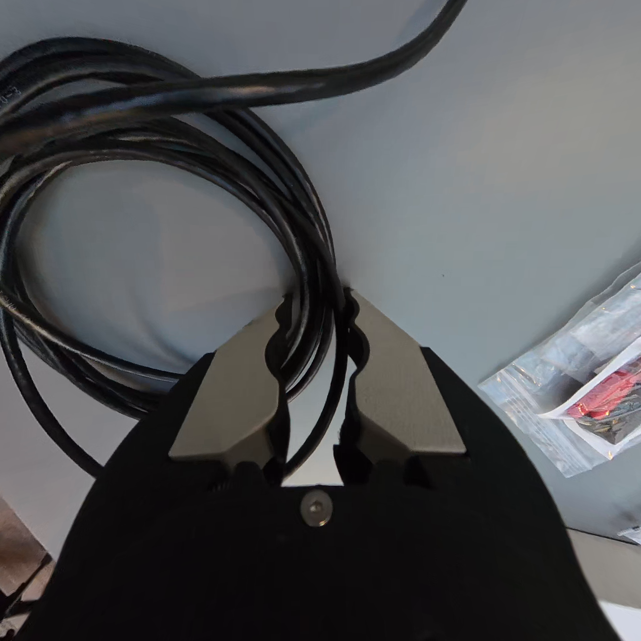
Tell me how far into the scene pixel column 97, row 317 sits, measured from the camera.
Pixel column 97, row 317 sits about 6.4 inches away.
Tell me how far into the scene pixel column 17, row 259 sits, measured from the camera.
Pixel column 17, row 259 sits about 5.7 inches away.
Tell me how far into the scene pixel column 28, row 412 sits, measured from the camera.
Pixel column 28, row 412 sits about 7.7 inches away.
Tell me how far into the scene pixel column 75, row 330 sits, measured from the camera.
Pixel column 75, row 330 sits about 6.5 inches away.
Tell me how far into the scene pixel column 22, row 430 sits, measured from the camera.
Pixel column 22, row 430 sits about 8.0 inches away.
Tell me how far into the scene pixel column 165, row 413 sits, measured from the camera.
Pixel column 165, row 413 sits about 2.9 inches away.
